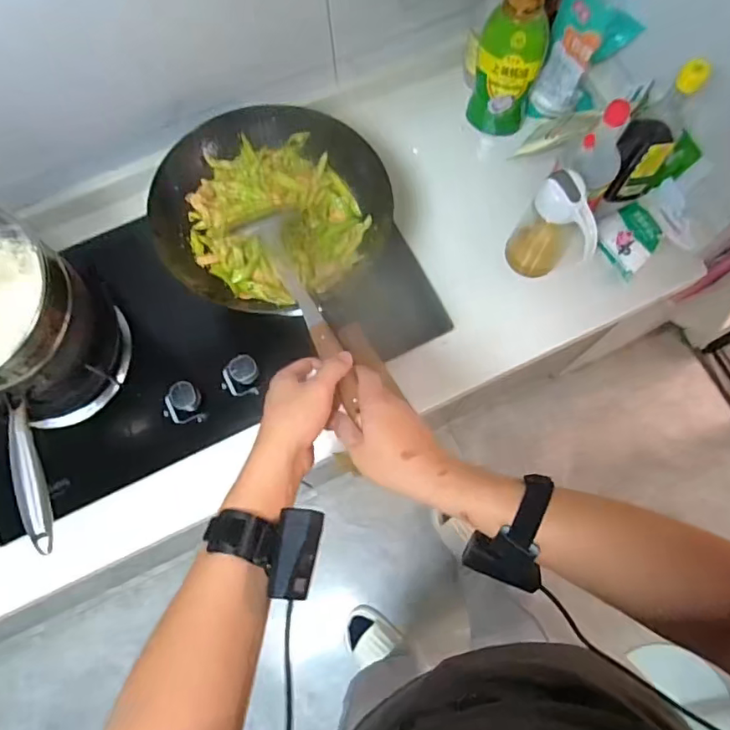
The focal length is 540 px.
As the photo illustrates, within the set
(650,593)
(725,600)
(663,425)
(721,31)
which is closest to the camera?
(725,600)

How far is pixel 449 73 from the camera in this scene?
0.963 m

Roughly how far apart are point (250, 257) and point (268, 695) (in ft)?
4.699

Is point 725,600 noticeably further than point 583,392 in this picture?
No

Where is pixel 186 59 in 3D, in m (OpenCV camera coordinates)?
(-0.273, -0.466, 0.868)

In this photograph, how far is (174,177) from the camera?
80.9cm

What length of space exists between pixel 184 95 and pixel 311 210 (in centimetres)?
30.6

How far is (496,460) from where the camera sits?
67.19 inches

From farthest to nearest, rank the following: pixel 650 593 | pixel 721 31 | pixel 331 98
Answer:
pixel 331 98, pixel 721 31, pixel 650 593

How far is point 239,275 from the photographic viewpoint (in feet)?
2.566

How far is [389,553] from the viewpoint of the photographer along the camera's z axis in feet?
5.332

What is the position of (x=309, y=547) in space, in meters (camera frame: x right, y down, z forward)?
(-0.045, 0.149, 0.429)

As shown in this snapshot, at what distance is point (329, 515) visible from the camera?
1655mm

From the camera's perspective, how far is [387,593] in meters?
1.597

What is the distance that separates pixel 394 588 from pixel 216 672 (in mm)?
1306

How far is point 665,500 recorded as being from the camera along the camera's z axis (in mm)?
1825

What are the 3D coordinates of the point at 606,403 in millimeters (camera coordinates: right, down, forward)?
(871, 143, 1887)

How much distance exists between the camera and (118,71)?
849mm

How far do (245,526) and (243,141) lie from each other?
2.040 feet

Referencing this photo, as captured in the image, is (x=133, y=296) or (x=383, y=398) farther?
(x=133, y=296)

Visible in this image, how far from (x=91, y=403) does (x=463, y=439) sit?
114.0cm

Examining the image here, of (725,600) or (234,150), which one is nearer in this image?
(725,600)

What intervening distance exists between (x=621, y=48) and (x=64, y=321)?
936mm
